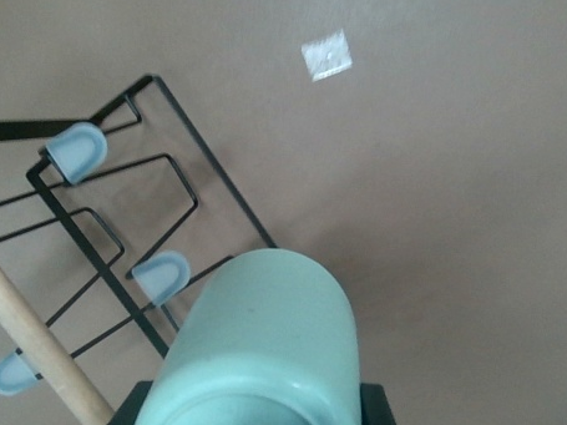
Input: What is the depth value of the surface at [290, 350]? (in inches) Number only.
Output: 4.7
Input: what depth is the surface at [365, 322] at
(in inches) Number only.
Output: 14.5
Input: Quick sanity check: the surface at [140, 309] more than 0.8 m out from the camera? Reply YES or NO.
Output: NO
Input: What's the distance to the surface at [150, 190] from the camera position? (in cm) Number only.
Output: 37.3
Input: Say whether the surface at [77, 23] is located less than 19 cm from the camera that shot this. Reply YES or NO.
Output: NO
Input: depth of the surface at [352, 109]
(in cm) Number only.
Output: 33.7
